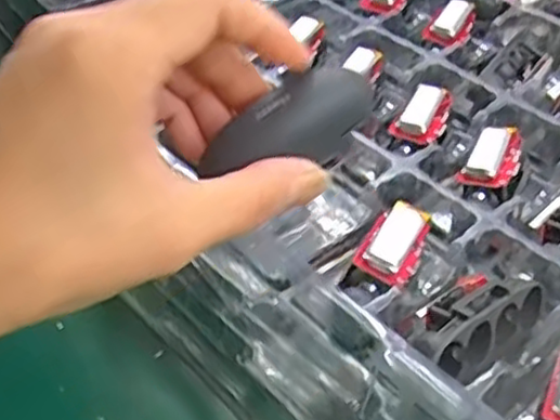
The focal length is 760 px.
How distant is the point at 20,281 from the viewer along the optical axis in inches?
7.81

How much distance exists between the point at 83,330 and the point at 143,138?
0.605 ft

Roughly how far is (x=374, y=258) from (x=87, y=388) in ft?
0.491

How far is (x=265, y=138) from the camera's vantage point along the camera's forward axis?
25.3 cm

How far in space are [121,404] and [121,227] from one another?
155 millimetres

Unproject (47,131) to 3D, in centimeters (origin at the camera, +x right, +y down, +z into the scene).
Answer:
(-6.0, -2.0, 19.5)

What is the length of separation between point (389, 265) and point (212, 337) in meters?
0.082

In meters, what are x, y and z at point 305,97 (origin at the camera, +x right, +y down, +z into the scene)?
(0.009, -0.037, 0.254)

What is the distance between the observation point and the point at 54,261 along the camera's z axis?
19.8cm

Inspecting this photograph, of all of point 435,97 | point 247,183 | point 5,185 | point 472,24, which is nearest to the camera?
point 5,185

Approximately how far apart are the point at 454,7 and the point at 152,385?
0.246 m

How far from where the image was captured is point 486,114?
0.337m

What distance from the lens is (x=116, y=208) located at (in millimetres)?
203

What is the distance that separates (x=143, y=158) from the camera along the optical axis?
207 mm

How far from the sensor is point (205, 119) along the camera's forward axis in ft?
0.893

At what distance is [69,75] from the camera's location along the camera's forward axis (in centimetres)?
19.6

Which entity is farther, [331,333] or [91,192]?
[331,333]

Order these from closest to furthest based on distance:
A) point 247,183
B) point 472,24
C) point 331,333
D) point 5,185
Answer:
point 5,185
point 247,183
point 331,333
point 472,24

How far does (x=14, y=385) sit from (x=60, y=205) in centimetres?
18.0

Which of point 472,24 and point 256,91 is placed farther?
point 472,24

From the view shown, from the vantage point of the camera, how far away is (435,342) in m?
0.244

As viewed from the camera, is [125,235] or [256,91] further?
[256,91]

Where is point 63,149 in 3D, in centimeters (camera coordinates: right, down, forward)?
(-5.6, -1.6, 19.7)
